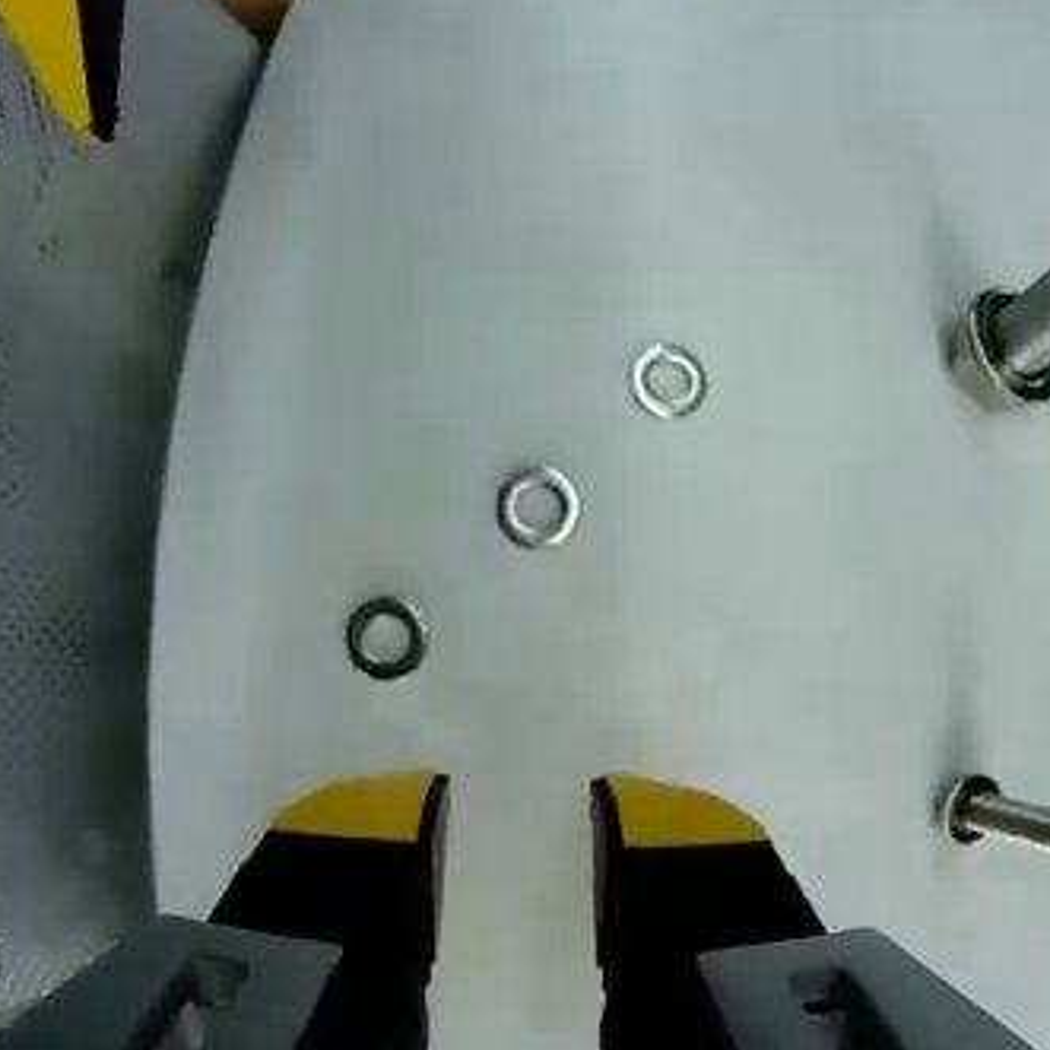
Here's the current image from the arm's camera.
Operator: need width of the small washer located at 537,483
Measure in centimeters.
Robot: The estimated width of the small washer located at 537,483 is 1.8cm.
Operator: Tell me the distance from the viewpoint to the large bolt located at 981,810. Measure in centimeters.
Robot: The large bolt located at 981,810 has a depth from the camera of 11.6cm.
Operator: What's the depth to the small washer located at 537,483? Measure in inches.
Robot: Seen from the camera, the small washer located at 537,483 lies at a depth of 6.1in.
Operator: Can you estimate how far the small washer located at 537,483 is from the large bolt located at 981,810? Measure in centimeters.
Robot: A straight line from the large bolt located at 981,810 to the small washer located at 537,483 would be 13.8cm long.
